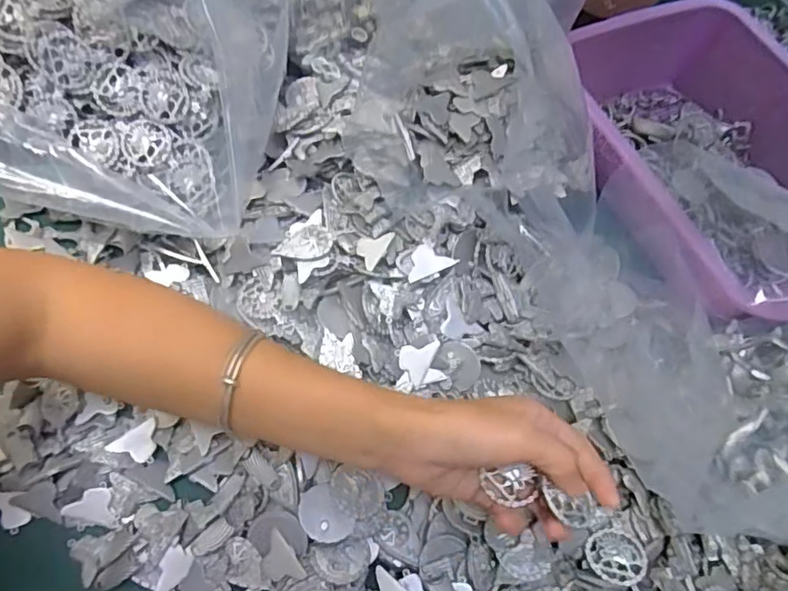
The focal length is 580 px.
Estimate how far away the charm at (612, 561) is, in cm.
36.2
